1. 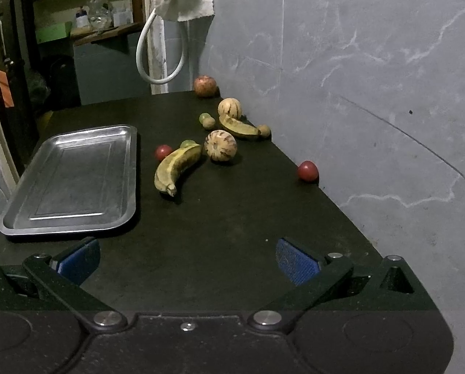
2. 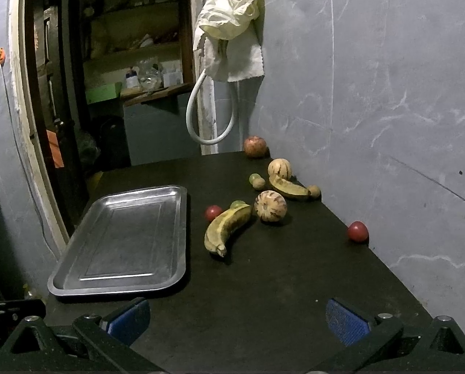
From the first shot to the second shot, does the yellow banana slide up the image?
no
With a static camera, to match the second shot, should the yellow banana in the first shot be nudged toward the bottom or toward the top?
toward the bottom
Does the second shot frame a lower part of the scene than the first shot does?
no
